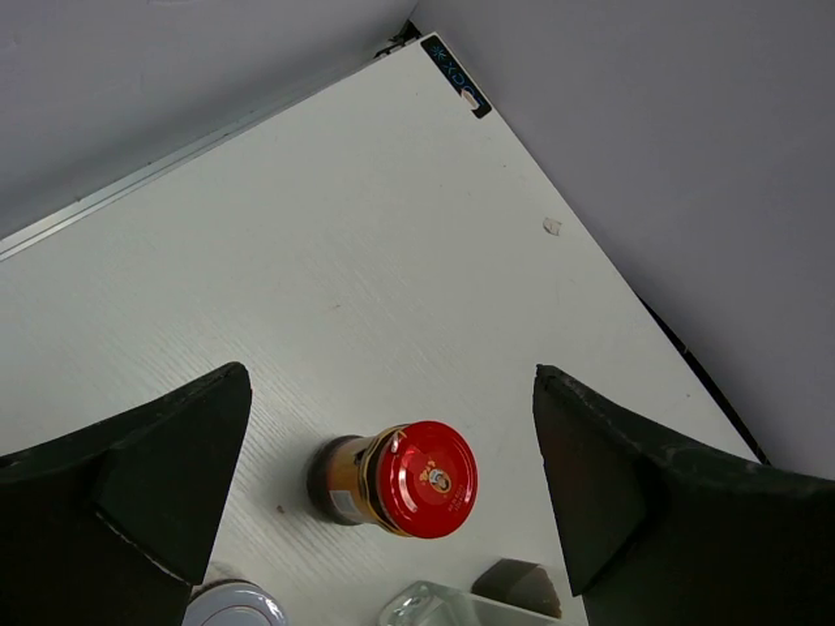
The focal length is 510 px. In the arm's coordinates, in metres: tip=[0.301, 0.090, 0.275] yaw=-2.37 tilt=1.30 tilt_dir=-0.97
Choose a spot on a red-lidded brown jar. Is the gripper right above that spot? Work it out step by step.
Red-lidded brown jar: pixel (407, 479)
Going straight down, the gripper lands at: (202, 455)
Offset right in the picture ≈ 0.084 m
Offset up in the picture ≈ -0.019 m
Picture right, in the arm's axes = (cos(yaw), sin(yaw)) = (cos(-2.37), sin(-2.37)) = (-0.717, -0.697)
Picture up, in the arm's axes = (-sin(yaw), cos(yaw)) = (0.697, -0.717)
Move = offset right · picture right + offset up · picture up = 0.084 · (-0.717, -0.697) + (-0.019) · (0.697, -0.717) = (-0.073, -0.045) m
Target = tip + move = (0.301, 0.090) + (-0.073, -0.045) = (0.228, 0.045) m
Distance to move = √((-0.073)² + (-0.045)²) = 0.086 m
Lined up (within 0.02 m)? 0.086 ≥ 0.02, so no
